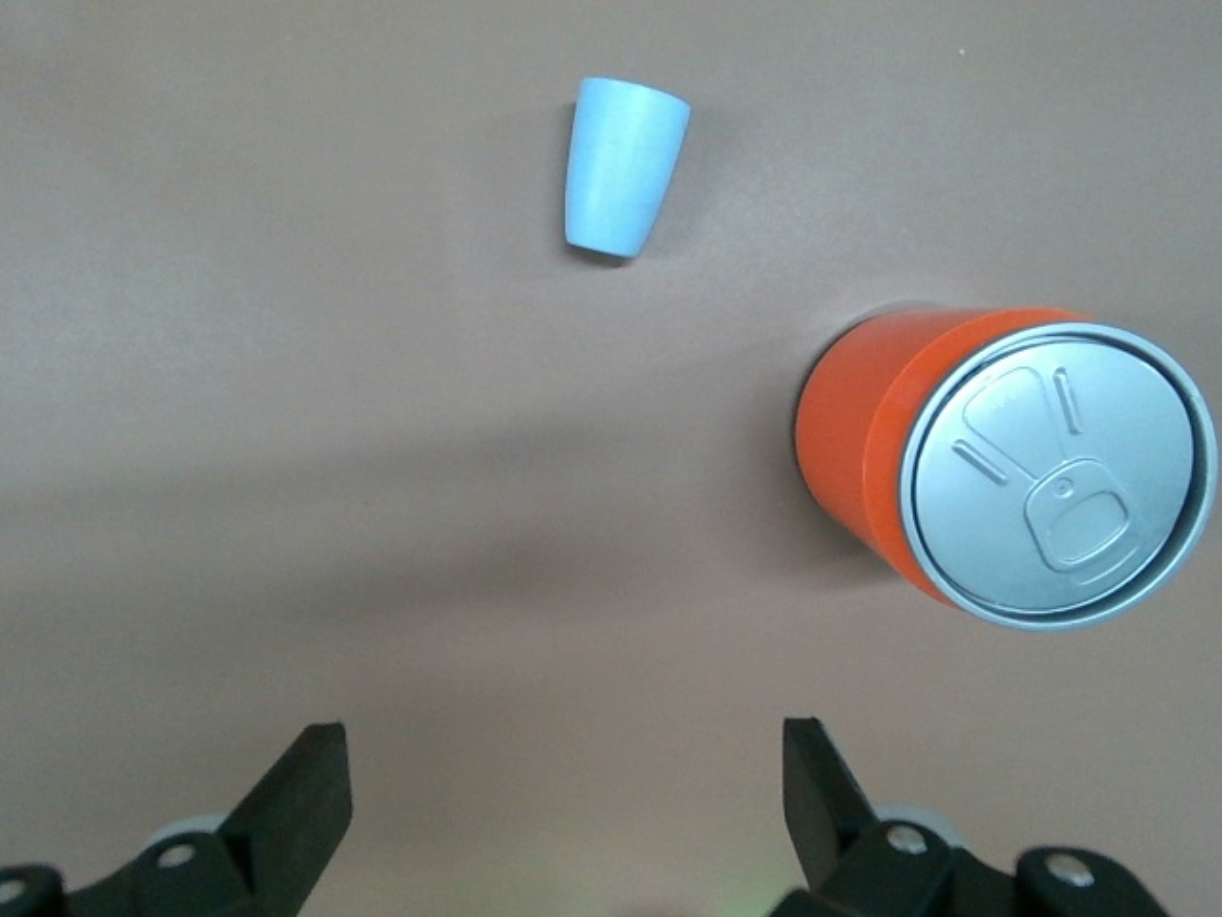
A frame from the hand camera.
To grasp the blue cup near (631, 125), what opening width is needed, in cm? It measures about 7.0 cm.
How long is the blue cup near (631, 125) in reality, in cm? Best guess, 10.8 cm.
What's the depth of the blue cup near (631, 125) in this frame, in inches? 18.9 in, roughly.
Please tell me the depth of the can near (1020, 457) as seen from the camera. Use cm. I'd estimate 38.1 cm.
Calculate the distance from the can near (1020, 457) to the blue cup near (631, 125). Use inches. 12.3 in
